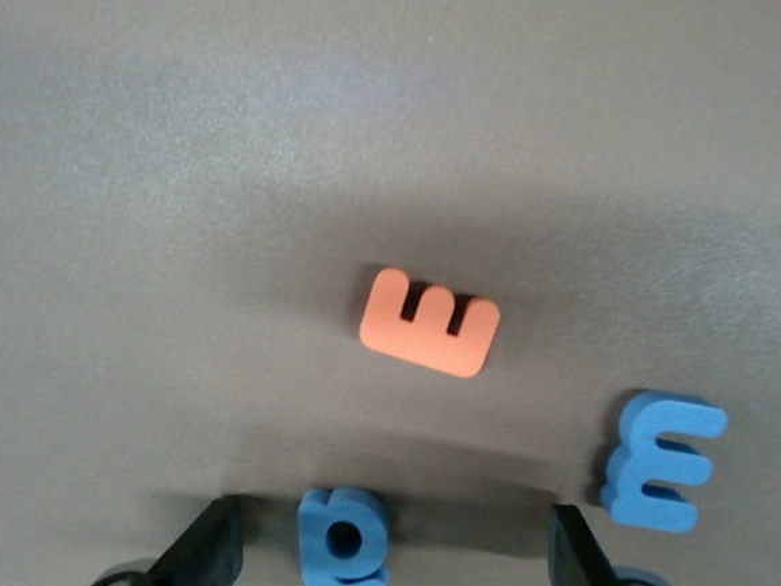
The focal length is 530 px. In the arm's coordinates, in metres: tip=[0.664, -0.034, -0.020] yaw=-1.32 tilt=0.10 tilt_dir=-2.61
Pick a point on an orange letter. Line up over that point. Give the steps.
Orange letter: at (422, 341)
Spot straight below the gripper: (396, 528)
Offset right in the image ≈ 0.009 m
Offset up in the image ≈ 0.065 m
Image right, in the arm's axes = (cos(yaw), sin(yaw)) = (cos(-1.32), sin(-1.32)) = (0.248, -0.969)
Image up, in the arm's axes = (-sin(yaw), cos(yaw)) = (0.969, 0.248)
Move = offset right · image right + offset up · image up = 0.009 · (0.248, -0.969) + 0.065 · (0.969, 0.248) = (0.065, 0.007) m
Goal = tip + move = (0.664, -0.034) + (0.065, 0.007) = (0.729, -0.027) m
Length of the move = √(0.065² + 0.007²) = 0.065 m
Lined up before moving (within 0.02 m)? 0.065 ≥ 0.02, so no
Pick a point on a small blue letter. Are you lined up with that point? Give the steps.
Small blue letter: at (341, 521)
Spot straight below the gripper: (396, 528)
Offset right in the image ≈ -0.014 m
Offset up in the image ≈ 0.012 m
Image right, in the arm's axes = (cos(yaw), sin(yaw)) = (cos(-1.32), sin(-1.32)) = (0.248, -0.969)
Image up, in the arm's axes = (-sin(yaw), cos(yaw)) = (0.969, 0.248)
Move = offset right · image right + offset up · image up = -0.014 · (0.248, -0.969) + 0.012 · (0.969, 0.248) = (0.008, 0.017) m
Goal = tip + move = (0.664, -0.034) + (0.008, 0.017) = (0.672, -0.017) m
Length of the move = √(0.008² + 0.017²) = 0.019 m
Lined up (within 0.02 m)? 0.019 < 0.02, so yes
